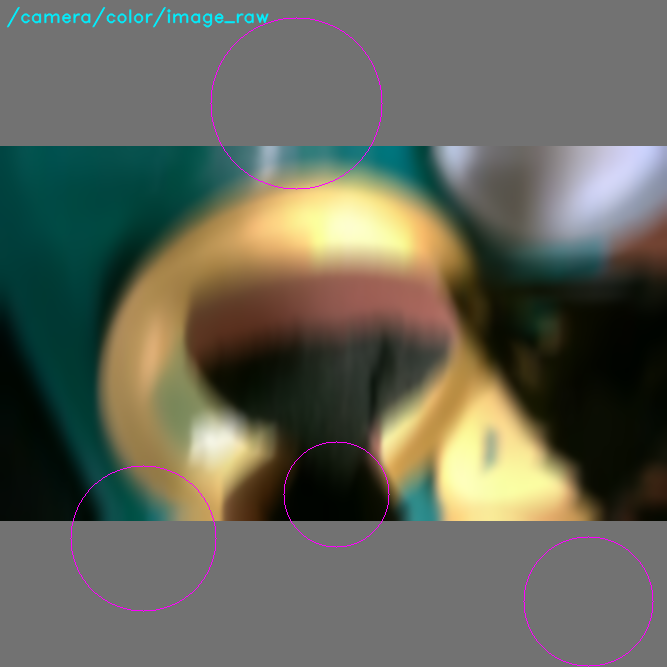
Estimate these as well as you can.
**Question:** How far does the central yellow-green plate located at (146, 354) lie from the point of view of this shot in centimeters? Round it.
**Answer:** 15

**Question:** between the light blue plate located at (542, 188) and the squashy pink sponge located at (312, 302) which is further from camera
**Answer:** light blue plate

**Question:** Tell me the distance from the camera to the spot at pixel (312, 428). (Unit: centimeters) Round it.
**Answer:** 7

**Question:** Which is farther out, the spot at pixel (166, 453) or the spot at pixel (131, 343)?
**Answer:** spot at pixel (166, 453)

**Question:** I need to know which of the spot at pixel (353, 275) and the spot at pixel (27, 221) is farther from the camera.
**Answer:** spot at pixel (27, 221)

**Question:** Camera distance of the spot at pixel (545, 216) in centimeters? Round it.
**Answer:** 19

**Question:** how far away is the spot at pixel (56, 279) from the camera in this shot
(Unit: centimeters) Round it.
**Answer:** 13

